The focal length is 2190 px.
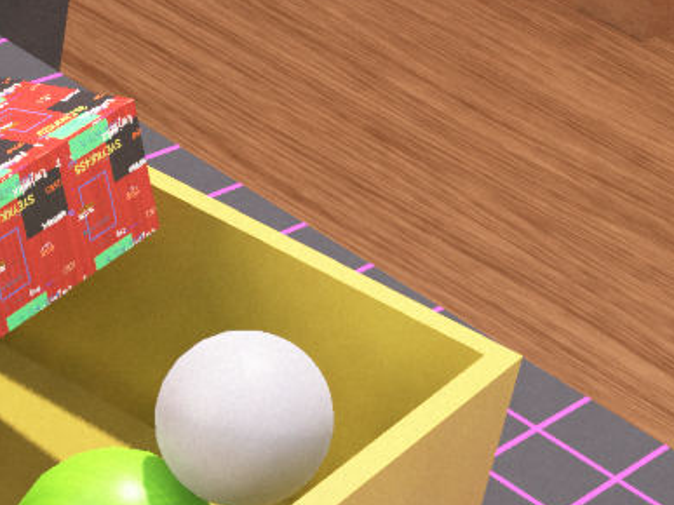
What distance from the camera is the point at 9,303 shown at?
2.745 feet

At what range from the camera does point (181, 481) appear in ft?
2.661

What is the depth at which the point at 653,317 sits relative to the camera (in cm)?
289.1

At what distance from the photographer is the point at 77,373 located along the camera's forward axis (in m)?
0.997

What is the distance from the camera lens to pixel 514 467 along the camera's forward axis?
1.013 metres

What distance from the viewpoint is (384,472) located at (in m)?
0.792

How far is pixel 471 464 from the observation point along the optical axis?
2.866 ft

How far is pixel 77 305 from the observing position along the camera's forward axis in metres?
0.981
